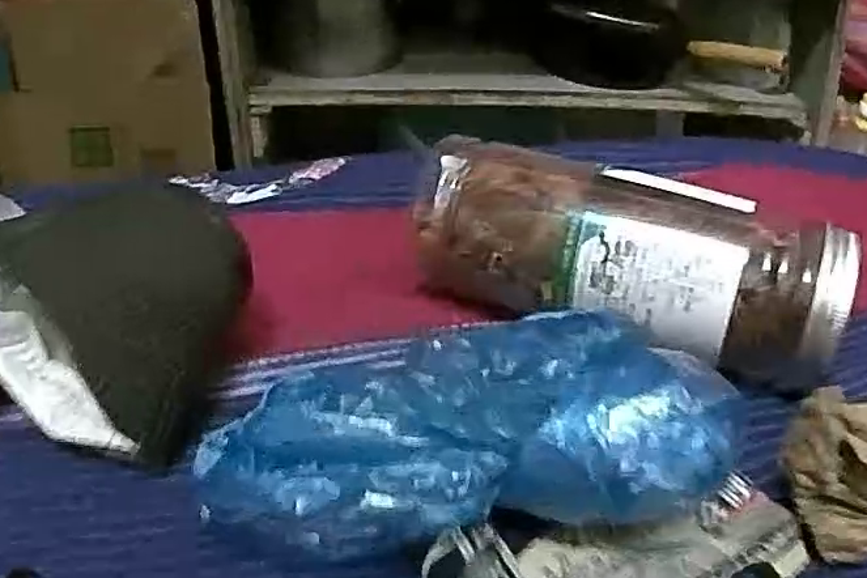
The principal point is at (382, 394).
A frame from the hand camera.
Input: Camera-frame coordinates of the dark pouch (x forward, y right, z up), in meters?
Output: 0.220, -0.069, 0.012
